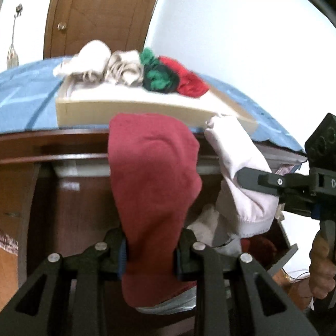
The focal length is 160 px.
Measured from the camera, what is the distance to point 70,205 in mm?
245

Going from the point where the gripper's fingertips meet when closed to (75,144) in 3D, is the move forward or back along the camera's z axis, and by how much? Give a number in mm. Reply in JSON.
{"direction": "forward", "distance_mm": 35}

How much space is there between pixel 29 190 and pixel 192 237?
0.716 feet

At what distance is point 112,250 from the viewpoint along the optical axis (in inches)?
2.82

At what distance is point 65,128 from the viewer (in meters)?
0.150

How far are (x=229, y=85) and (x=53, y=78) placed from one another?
900mm

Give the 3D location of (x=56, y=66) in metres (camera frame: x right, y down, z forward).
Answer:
(-0.360, -0.354, 0.348)

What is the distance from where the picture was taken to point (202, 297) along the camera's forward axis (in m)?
0.046

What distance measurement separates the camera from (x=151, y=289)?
0.263ft

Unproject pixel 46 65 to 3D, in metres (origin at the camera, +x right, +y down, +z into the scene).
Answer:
(-0.418, -0.384, 0.351)

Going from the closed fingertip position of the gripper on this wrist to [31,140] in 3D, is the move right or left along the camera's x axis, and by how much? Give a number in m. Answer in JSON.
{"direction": "left", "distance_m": 0.144}

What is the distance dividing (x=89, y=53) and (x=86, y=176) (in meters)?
0.252

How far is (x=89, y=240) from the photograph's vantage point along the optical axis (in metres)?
0.219

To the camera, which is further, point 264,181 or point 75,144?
point 75,144

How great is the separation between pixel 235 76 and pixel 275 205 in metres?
0.908

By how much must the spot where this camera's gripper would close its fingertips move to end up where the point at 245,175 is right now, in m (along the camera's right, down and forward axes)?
(0.090, -0.036, 0.012)

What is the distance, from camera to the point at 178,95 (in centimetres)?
30.8

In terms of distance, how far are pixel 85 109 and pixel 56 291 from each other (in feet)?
0.539

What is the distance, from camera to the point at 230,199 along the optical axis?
16.0 centimetres

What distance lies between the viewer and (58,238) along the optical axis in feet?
0.648

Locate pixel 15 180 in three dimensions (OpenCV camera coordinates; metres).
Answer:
(-0.299, 0.020, 0.203)

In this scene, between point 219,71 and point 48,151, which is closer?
point 48,151

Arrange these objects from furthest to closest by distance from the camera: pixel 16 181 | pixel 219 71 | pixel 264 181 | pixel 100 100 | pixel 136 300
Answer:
pixel 219 71 → pixel 16 181 → pixel 100 100 → pixel 264 181 → pixel 136 300

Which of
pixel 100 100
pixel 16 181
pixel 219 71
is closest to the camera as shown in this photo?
pixel 100 100

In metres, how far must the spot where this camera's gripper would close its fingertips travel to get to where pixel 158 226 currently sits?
0.047

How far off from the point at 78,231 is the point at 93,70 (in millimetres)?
275
